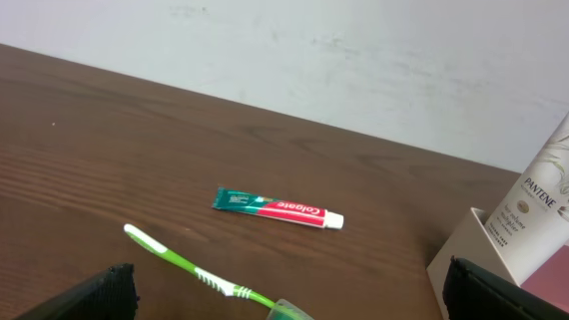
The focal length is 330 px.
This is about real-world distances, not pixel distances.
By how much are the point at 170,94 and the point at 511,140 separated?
0.65 m

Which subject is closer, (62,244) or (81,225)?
(62,244)

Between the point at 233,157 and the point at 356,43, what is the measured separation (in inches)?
11.38

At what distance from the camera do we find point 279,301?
0.874 feet

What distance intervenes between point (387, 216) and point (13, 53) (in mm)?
682

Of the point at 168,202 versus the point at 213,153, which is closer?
the point at 168,202

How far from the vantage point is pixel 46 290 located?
24.0cm

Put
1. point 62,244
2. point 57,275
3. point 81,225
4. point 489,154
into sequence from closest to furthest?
point 57,275 → point 62,244 → point 81,225 → point 489,154

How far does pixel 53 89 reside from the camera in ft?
1.62

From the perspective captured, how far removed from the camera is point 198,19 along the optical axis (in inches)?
21.39

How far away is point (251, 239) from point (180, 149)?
18.1 centimetres

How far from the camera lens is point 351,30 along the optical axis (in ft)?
1.77

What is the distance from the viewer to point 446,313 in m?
0.31

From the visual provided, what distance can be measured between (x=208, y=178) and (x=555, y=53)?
0.60 m

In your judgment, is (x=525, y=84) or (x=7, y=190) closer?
(x=7, y=190)

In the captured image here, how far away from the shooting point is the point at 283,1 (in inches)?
20.57

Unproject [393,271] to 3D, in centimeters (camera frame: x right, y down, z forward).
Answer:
(11.7, 11.9, 34.3)

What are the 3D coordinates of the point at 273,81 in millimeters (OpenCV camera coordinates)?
(-21, -143, 592)

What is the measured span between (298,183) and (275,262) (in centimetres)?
14.4

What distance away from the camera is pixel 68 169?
355 mm

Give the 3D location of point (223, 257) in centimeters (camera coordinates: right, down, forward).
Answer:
(-5.8, 9.3, 30.6)

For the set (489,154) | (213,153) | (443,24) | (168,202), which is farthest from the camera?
(489,154)

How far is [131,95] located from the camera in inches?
21.25
